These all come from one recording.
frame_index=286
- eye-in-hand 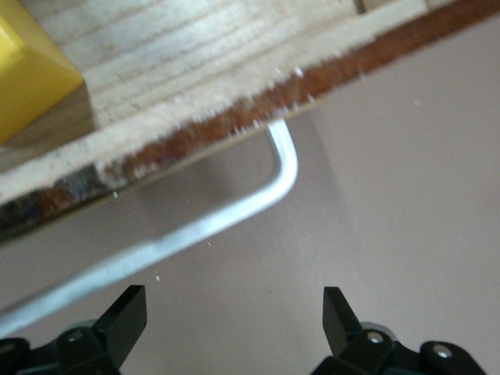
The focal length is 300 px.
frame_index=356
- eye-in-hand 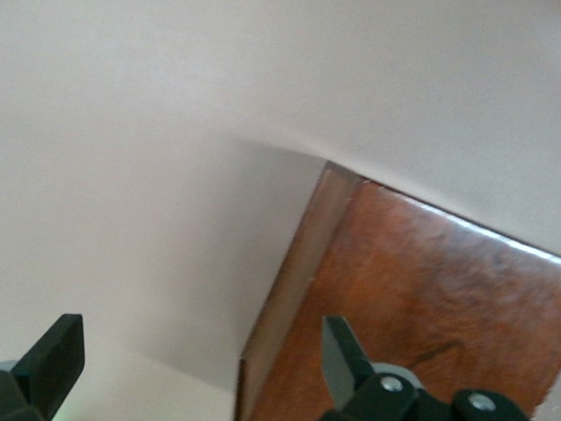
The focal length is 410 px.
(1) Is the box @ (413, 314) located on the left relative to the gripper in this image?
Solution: No.
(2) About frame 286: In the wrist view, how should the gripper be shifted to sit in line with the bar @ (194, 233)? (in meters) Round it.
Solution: 0.01 m to the left, 0.05 m up.
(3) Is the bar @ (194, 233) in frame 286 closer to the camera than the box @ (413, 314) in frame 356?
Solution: Yes.
